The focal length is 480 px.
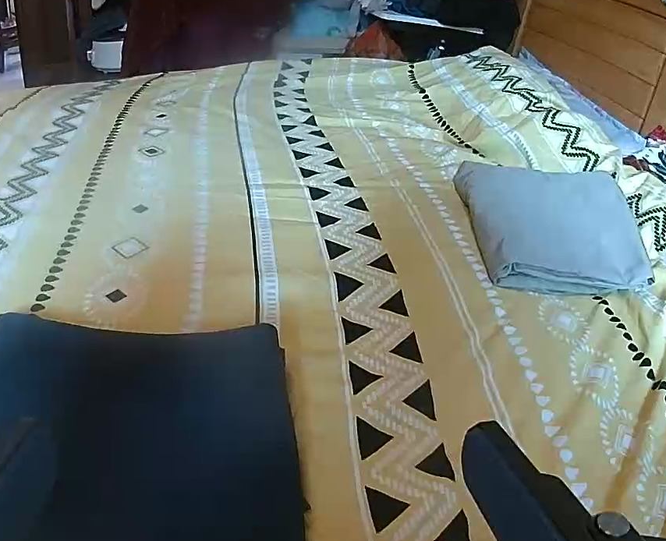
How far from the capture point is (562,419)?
442 millimetres

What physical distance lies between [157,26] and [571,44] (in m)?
1.28

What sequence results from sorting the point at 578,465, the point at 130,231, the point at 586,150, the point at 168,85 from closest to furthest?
the point at 578,465 < the point at 130,231 < the point at 586,150 < the point at 168,85

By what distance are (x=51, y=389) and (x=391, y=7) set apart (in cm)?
142.2

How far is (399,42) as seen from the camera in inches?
56.43

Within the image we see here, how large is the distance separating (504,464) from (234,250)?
0.53m

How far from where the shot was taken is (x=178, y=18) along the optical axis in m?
1.33

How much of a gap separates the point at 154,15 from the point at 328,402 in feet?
4.56

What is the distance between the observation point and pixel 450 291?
58.5 centimetres

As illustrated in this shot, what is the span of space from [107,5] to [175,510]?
5.518ft

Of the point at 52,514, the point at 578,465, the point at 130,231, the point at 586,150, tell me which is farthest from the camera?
the point at 586,150

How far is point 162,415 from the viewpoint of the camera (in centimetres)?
35.1

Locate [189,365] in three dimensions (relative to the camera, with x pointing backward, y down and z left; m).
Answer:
(-0.390, 0.082, 0.122)

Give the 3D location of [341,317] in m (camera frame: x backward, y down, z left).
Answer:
(-0.526, 0.052, -0.009)

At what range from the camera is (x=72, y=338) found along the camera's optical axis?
0.39 metres

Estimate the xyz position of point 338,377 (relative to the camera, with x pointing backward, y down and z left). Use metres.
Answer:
(-0.470, 0.107, -0.007)

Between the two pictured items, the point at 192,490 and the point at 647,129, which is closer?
the point at 192,490

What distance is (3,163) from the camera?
2.294 feet

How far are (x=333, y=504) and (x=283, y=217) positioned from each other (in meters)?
0.41

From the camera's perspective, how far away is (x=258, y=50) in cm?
146.9

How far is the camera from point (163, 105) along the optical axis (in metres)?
0.98

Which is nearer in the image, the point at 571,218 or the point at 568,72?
the point at 571,218

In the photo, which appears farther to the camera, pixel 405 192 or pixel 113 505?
pixel 405 192
